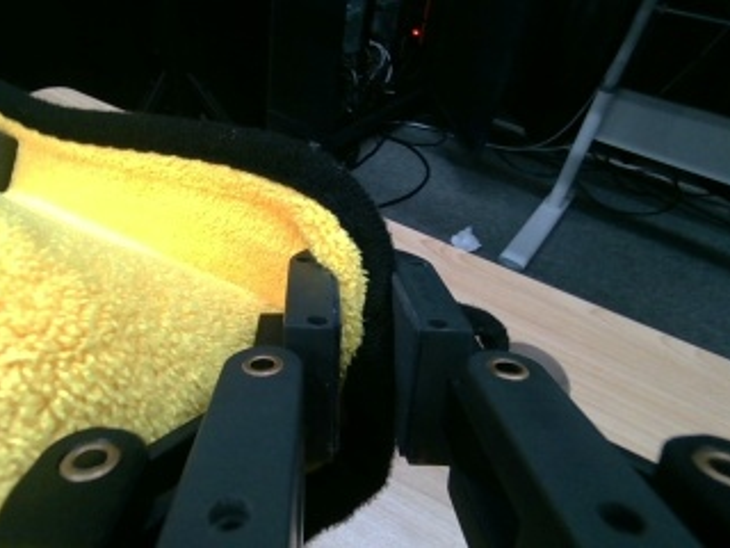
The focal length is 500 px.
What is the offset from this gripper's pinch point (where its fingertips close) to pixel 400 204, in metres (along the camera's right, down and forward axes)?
(0.105, -0.218, 1.398)

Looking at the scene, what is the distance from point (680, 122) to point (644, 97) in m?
0.106

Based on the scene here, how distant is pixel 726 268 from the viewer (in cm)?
142.7

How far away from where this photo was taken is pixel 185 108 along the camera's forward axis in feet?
4.903

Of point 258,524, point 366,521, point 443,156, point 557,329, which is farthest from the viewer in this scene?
point 443,156

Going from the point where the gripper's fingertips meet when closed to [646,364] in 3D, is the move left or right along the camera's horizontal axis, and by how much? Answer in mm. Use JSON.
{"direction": "right", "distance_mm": 170}

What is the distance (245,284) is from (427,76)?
1835 millimetres

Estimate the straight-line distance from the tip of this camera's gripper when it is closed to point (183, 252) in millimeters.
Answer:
55

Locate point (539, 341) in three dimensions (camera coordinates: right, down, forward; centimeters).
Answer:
(10.7, 4.2, 31.8)

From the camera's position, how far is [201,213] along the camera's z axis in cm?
13.1

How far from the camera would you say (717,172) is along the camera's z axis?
131.5 cm

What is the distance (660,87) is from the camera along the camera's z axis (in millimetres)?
1478

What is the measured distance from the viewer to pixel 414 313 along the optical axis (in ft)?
0.272

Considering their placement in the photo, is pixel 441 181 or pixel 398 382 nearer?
pixel 398 382

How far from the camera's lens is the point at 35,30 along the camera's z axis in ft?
3.517

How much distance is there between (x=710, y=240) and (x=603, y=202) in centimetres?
29.7

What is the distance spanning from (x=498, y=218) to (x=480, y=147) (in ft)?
0.702

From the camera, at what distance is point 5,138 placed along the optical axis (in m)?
0.157

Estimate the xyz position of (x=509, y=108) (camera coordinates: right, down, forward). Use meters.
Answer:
(0.511, -0.591, 1.824)

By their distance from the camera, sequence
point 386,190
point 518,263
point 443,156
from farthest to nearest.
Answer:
1. point 443,156
2. point 386,190
3. point 518,263

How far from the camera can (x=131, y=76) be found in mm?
1323

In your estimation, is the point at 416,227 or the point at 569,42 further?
the point at 569,42

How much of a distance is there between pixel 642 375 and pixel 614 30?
1.554 metres

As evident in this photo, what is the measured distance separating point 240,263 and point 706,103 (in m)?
1.739

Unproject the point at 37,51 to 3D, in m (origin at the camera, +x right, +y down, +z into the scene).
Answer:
(-0.778, -0.531, 1.098)

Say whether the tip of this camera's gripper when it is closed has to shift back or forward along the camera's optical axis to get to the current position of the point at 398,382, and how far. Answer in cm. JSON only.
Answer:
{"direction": "back", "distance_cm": 2.4}

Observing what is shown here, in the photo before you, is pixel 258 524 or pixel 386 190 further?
pixel 386 190
